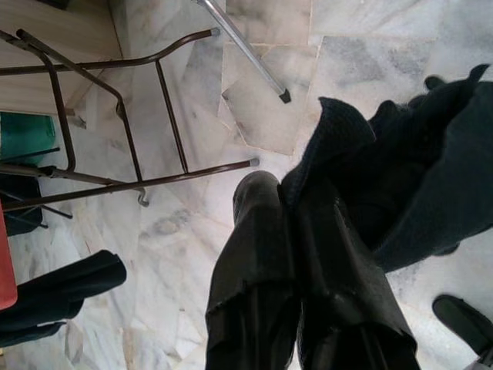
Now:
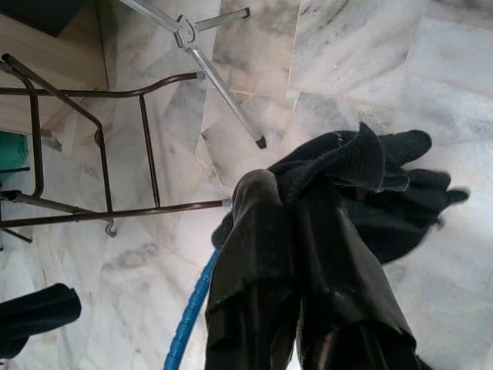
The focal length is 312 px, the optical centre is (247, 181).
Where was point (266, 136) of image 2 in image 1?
[290, 89]
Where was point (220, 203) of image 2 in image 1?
[248, 163]
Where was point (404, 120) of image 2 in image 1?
[444, 53]
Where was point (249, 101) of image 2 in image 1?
[270, 53]
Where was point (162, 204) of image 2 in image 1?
[190, 169]
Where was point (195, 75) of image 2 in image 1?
[209, 32]
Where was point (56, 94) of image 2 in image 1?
[74, 68]
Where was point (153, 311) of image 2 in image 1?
[192, 273]
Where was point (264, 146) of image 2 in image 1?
[289, 100]
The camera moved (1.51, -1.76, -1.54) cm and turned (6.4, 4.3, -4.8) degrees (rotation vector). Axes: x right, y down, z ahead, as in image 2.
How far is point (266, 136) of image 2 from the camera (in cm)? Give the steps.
Same point in image 1: (290, 89)
Lens distortion: small
Without the rotation = (290, 89) rotated by (-6.4, -4.3, 4.8) degrees = (271, 129)
Parallax in y = 129 − 136 = -7 px, too small to triangulate
Depth ≈ 90.9 cm
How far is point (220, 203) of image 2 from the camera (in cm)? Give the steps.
Same point in image 1: (248, 163)
Lens distortion: small
Without the rotation = (248, 163) rotated by (-6.4, -4.3, 4.8) degrees = (225, 197)
Parallax in y = 197 − 203 = -6 px, too small to triangulate
Depth ≈ 94.6 cm
